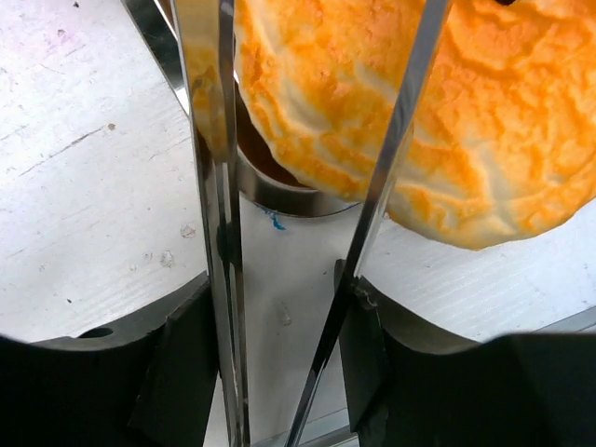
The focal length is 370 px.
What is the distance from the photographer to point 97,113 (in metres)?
0.134

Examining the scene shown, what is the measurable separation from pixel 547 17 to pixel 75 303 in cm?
18.5

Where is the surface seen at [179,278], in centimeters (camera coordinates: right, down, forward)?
(-5.0, 2.1, 15.2)

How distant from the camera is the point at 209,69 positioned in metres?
0.087

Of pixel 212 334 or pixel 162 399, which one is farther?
pixel 212 334

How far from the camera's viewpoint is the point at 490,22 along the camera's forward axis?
0.254 ft

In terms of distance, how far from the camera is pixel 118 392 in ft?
0.182

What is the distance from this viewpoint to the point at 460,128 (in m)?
0.078

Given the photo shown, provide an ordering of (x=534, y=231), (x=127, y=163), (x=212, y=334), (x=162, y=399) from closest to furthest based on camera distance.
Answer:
(x=162, y=399) < (x=534, y=231) < (x=212, y=334) < (x=127, y=163)

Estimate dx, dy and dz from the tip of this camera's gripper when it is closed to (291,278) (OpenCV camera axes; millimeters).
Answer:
(4, 4, 2)

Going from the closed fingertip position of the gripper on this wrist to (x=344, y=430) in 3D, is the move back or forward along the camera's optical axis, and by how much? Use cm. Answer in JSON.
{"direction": "forward", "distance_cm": 2.4}

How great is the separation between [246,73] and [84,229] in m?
0.100

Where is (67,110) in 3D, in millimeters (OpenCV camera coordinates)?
(-86, -44, 134)

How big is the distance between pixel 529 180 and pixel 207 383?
4.01 inches

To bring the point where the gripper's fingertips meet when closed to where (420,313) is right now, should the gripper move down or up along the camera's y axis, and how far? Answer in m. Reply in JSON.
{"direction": "down", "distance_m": 0.020}

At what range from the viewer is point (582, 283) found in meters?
0.152

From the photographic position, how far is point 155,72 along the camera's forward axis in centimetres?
13.0

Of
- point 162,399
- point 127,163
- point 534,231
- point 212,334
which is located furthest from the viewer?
point 127,163

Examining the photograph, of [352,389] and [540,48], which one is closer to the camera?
[540,48]

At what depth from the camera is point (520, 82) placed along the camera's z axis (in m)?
0.079

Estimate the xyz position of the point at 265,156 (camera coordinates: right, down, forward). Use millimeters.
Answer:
(-11, -25, 129)

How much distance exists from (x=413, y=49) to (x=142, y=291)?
0.135 metres

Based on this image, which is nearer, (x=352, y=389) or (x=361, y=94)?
(x=361, y=94)

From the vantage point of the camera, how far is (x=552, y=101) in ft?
0.260

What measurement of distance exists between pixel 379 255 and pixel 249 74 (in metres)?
0.089

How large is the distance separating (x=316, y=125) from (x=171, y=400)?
0.231 feet

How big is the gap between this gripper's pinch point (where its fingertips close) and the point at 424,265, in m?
0.058
